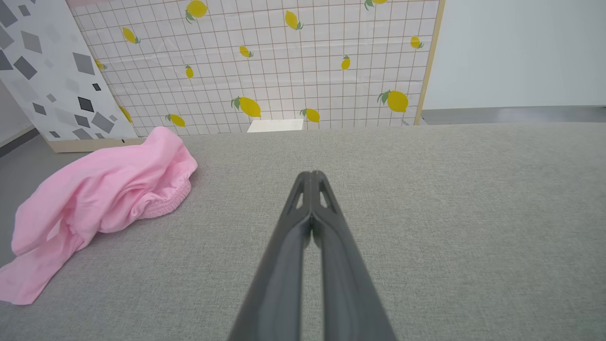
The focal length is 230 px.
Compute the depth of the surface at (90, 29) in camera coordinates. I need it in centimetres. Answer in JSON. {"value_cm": 78.8}
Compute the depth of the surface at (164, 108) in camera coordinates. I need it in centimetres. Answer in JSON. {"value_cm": 97.3}
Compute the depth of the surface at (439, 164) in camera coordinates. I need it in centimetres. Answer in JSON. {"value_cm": 32.2}
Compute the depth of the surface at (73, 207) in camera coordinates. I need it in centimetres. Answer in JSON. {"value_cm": 23.3}
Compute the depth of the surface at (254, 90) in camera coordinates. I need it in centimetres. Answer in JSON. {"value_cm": 89.7}
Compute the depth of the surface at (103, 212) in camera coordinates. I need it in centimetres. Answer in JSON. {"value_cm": 23.9}
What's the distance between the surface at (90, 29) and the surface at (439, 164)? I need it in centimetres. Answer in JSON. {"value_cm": 116.9}
